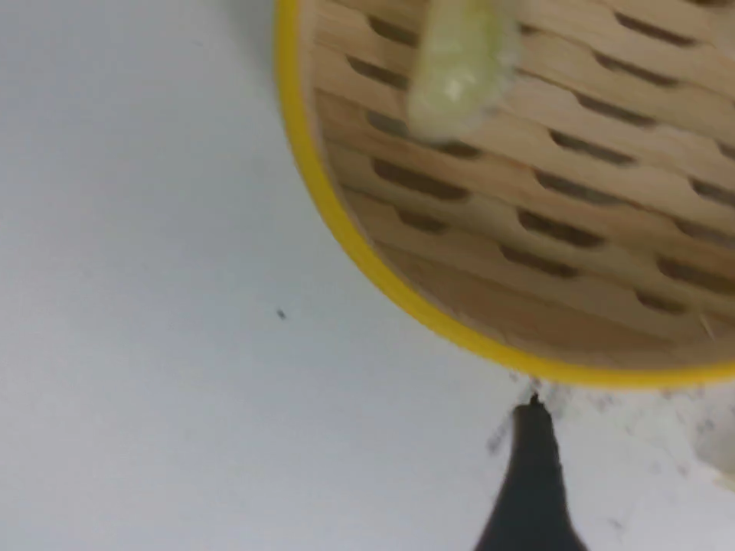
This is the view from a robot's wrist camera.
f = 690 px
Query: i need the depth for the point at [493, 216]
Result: 22.1 cm.
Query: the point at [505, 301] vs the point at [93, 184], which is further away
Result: The point at [93, 184].
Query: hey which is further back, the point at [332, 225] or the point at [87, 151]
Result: The point at [87, 151].
